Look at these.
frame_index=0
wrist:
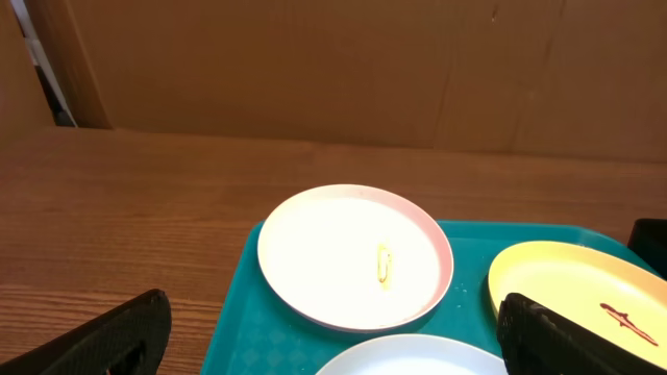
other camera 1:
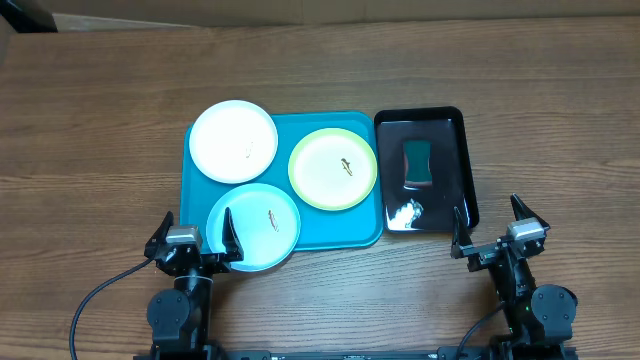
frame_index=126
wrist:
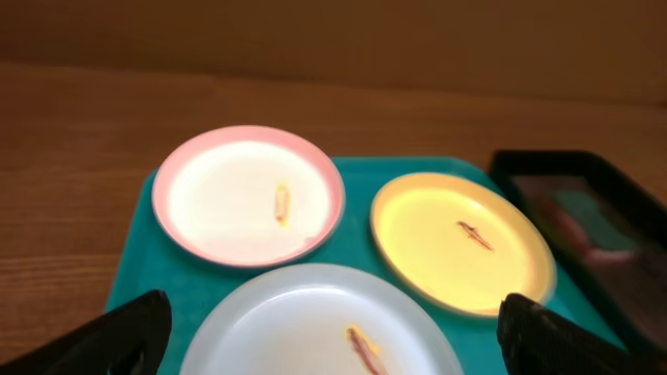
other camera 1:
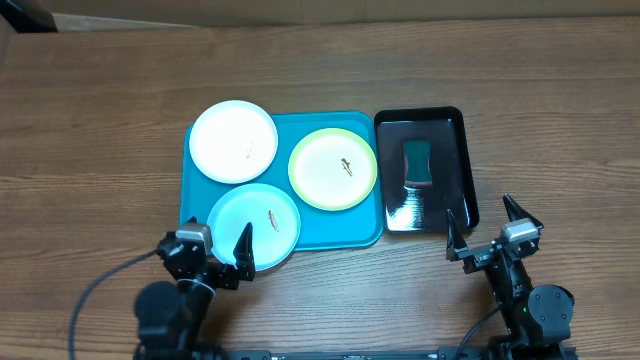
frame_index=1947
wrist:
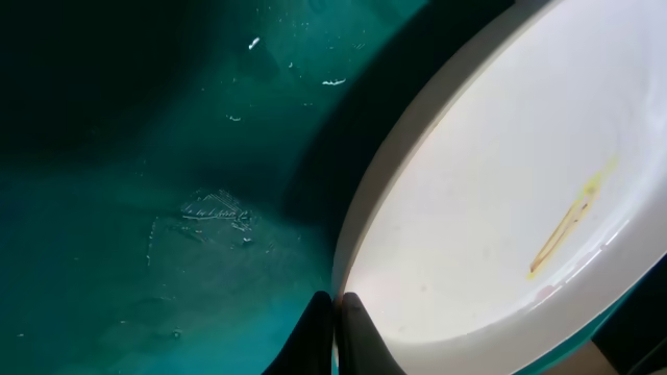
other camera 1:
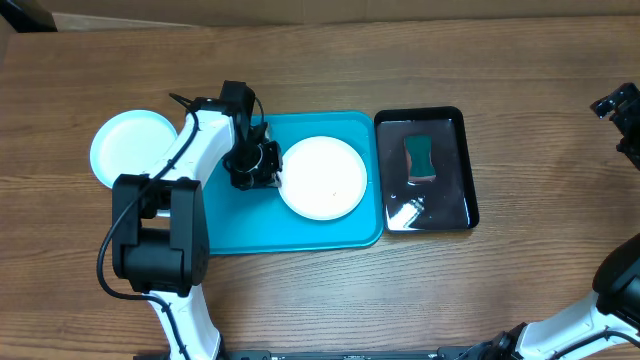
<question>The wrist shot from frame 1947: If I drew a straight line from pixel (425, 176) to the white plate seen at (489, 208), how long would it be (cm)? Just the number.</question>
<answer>3.6</answer>
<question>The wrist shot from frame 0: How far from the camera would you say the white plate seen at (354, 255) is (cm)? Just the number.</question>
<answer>34.4</answer>
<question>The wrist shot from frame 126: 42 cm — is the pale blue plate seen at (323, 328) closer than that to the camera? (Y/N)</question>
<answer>Y</answer>
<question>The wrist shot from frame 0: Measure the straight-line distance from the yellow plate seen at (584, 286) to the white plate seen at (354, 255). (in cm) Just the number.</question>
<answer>22.4</answer>
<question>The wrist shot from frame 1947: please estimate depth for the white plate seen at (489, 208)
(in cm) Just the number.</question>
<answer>12.4</answer>
